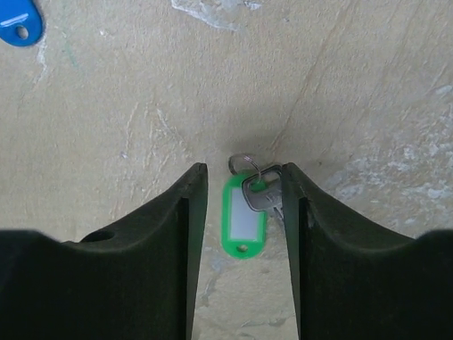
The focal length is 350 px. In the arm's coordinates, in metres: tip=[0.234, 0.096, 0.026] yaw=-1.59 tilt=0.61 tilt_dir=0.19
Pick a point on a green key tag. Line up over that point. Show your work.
Green key tag: at (243, 226)
Where the gripper would land: (249, 156)
Offset right in the image ≈ -0.003 m
Offset up in the image ≈ -0.037 m
Image right, in the arm's axes = (cos(yaw), sin(yaw)) = (cos(-1.59), sin(-1.59)) = (-0.019, -1.000)
Image up, in the arm's axes = (-sin(yaw), cos(yaw)) = (1.000, -0.019)
Move = offset right × image right + offset up × image up = -0.003 × (-0.019, -1.000) + (-0.037) × (1.000, -0.019) = (-0.037, 0.004) m
New position = tip + move = (0.234, 0.096) + (-0.037, 0.004) = (0.197, 0.100) m
Distance to move = √((-0.037)² + 0.004²) = 0.037 m
Lined up before the move (within 0.02 m)? 0.037 ≥ 0.02, so no
